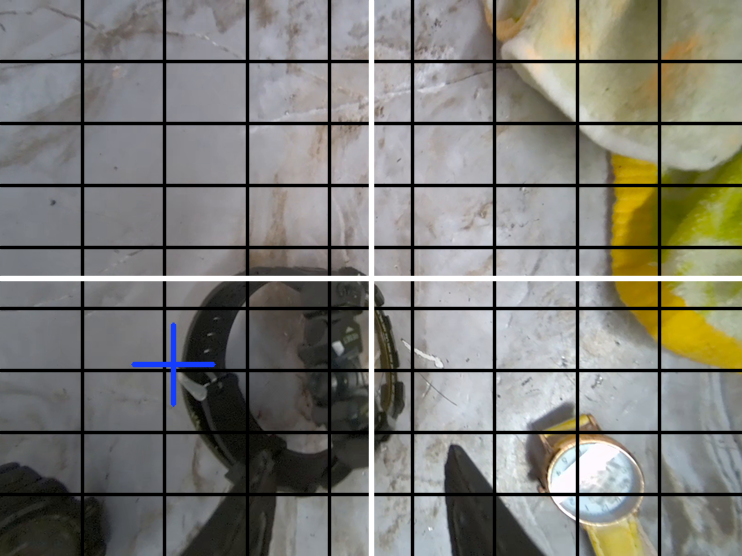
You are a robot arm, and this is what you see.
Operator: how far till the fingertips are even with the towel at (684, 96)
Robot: 3.7 centimetres forward.
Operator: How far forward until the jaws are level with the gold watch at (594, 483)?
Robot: 0.6 centimetres in the pointing direction.
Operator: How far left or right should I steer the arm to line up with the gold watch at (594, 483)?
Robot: Looks like 8.5 centimetres to the right.
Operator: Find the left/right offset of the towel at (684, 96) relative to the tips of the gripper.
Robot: Around 9.1 centimetres to the right.
